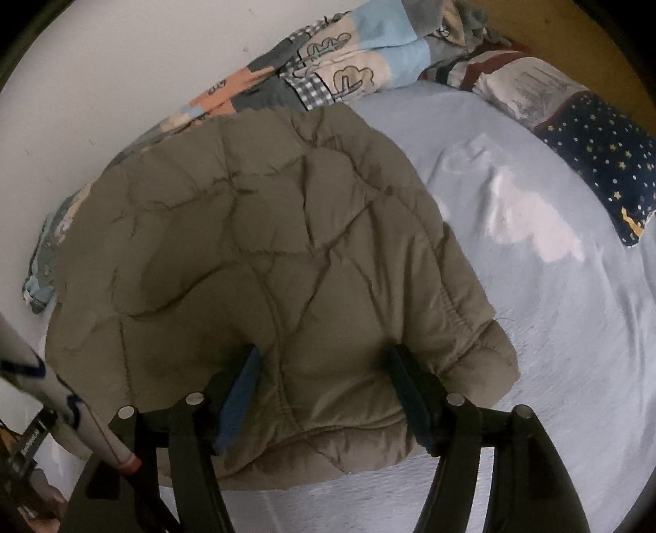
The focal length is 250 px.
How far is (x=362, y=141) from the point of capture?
0.576ft

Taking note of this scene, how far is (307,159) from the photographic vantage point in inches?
7.27

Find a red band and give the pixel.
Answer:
[130, 466]

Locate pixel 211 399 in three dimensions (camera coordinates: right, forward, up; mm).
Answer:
(-38, 72, -39)

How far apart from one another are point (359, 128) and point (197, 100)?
1.742 ft

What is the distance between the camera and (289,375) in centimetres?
10.9

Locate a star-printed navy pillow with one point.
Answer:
(606, 163)

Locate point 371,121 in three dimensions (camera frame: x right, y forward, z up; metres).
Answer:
(0.084, 0.371, 0.284)

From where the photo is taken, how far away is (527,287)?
0.158 m

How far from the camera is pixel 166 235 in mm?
143

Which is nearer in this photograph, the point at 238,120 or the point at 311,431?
the point at 311,431

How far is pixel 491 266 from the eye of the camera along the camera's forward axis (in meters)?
0.179

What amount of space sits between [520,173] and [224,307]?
1.136 ft

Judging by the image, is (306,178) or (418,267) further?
(306,178)

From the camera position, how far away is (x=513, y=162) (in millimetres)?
233

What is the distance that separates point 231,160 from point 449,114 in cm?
38.7

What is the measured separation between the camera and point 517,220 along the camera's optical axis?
18.9 centimetres

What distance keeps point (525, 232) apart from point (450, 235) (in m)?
0.139

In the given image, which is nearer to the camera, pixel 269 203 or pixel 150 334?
pixel 150 334
